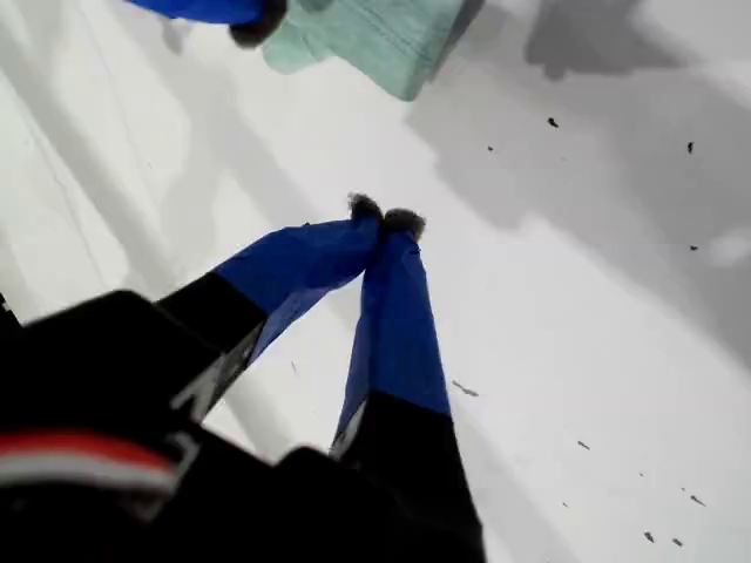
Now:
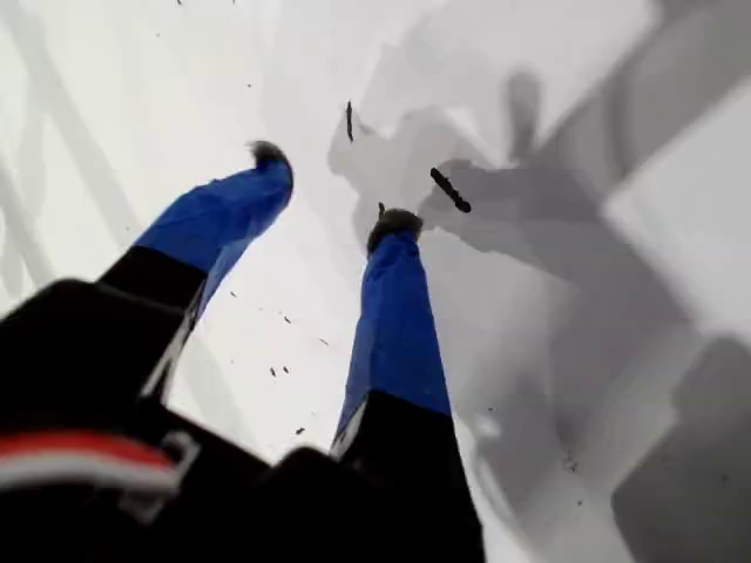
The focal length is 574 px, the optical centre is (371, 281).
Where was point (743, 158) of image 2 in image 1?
out of view
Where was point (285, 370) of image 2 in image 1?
[665, 542]
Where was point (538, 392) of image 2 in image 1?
out of view
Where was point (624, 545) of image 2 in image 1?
out of view
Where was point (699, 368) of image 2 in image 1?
out of view
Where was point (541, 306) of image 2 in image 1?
out of view
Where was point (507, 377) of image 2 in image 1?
out of view
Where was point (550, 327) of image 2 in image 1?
out of view
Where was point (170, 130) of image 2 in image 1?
[506, 271]
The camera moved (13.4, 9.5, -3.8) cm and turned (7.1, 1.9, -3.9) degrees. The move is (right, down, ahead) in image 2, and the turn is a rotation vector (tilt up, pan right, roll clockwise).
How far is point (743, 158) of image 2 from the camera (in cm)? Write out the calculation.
Same point in image 1: out of view, so can't triangulate
Depth ≈ 12.1 cm
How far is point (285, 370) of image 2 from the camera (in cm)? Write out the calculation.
Same point in image 1: (665, 542)
Lens distortion: small
Corrected for the turn = (665, 542) rotated by (-7.1, -1.9, 3.9) degrees = (639, 649)
Disparity in x = 639 - 285 = 354 px
Pixels from centre = 639 - 371 = 268 px
Depth = (focal length × move right - pixels from centre × move ahead) / disparity = (574 × 13.4 - 268 × (-3.8)) / 354 = (7691.6 - (-1018.4)) / 354 = 8710 / 354 = 24.6 cm
